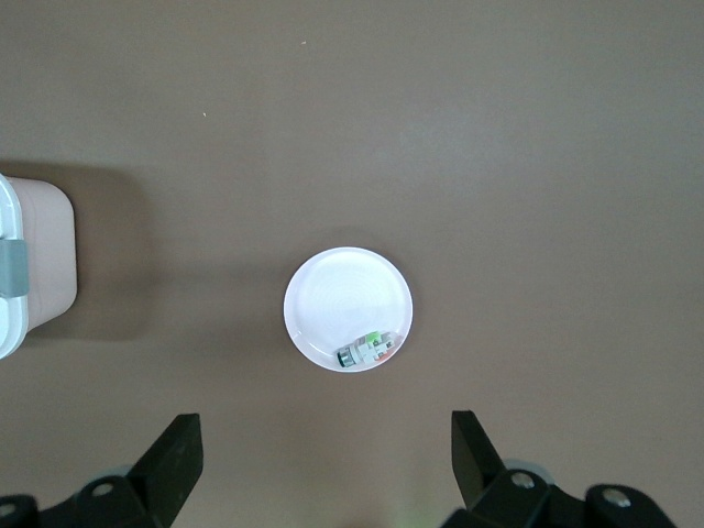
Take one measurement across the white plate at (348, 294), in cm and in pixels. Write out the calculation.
Physical size: about 18.4 cm
Edges: (284, 309), (411, 309)
Size in pixels = 411 - 284 = 127 px
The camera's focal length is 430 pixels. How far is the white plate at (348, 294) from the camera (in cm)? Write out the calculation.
Distance = focal length * physical size / size in pixels = 430 * 18.4 / 127 = 62.3 cm
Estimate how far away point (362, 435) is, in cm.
65.7
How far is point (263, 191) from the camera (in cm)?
60.3
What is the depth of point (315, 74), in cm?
57.7
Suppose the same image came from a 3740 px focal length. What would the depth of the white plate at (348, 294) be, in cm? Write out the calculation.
Distance = focal length * physical size / size in pixels = 3740 * 18.4 / 127 = 541.9 cm
